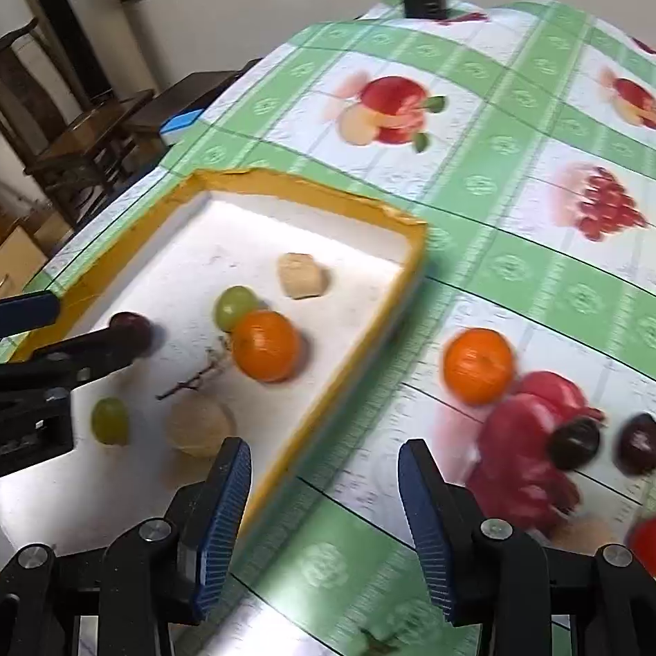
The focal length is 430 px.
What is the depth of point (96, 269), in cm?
25.5
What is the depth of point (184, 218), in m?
0.302
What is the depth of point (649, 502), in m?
0.150
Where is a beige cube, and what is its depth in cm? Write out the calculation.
Pixel: (300, 277)
Edge pixels: (278, 276), (325, 276)
Span in the image = 325 - 278 = 47 px
Physical span ~ 2.7 cm
Distance = focal length * physical span / span in the image = 430 * 2.7 / 47 = 24.7 cm
